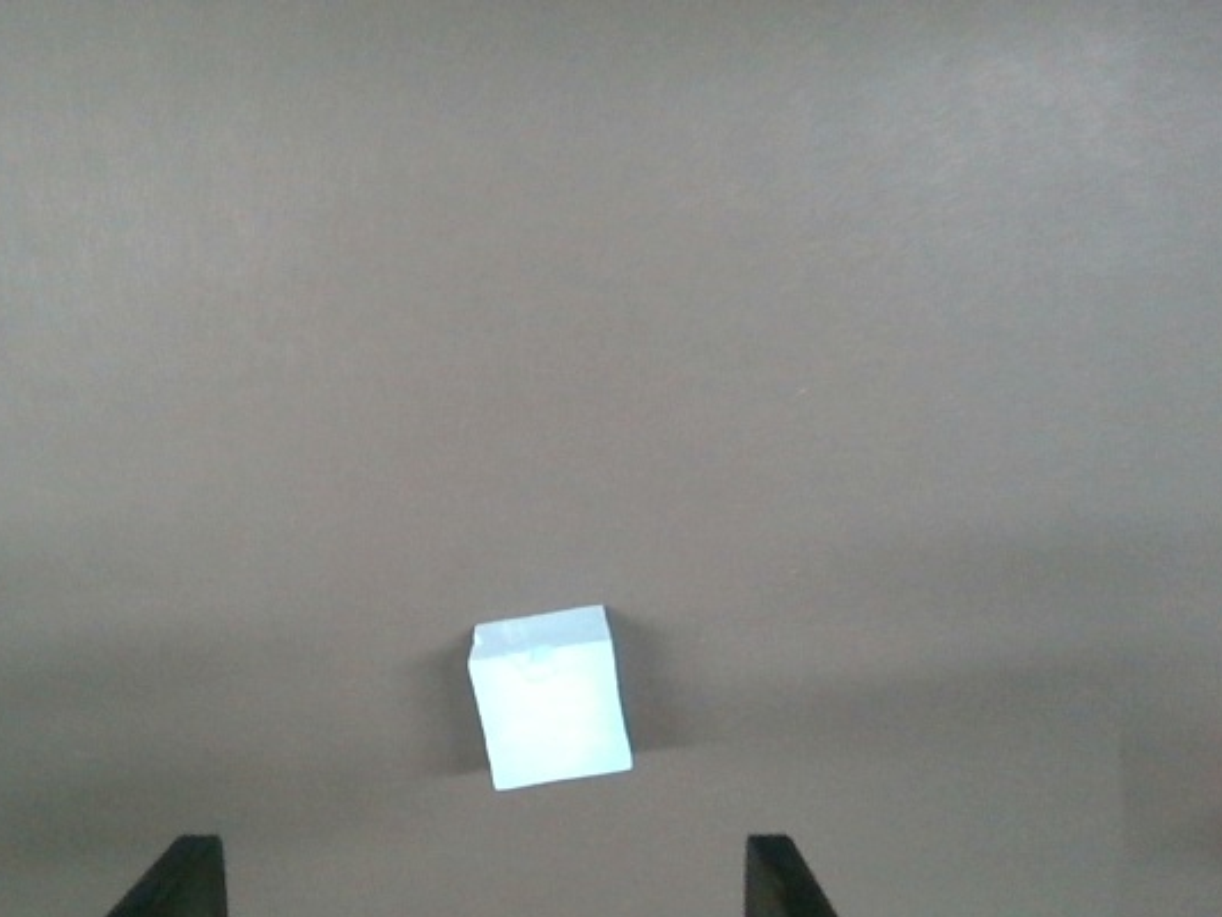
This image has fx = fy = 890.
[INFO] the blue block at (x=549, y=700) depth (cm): 36.7
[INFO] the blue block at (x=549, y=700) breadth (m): 0.060
